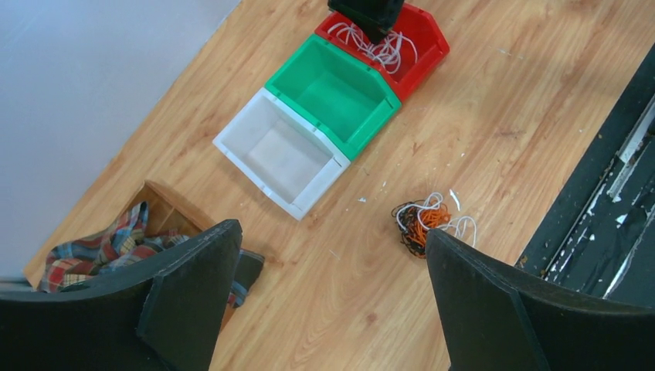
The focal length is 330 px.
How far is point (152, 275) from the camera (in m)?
0.08
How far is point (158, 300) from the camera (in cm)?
8.2
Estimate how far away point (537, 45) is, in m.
0.53
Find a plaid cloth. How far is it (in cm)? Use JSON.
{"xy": [89, 256], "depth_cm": 48.4}
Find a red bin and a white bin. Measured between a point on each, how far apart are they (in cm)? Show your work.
Red bin: at (417, 26), depth ≈ 52.8 cm
White bin: at (269, 141), depth ≈ 58.9 cm
Gap in the image plane ≈ 30.2 cm
Depth gap = 58.9 - 52.8 = 6.1 cm
Total distance = √(gap in the image plane² + depth gap²) = √(30.2² + 6.1²) = 30.8 cm
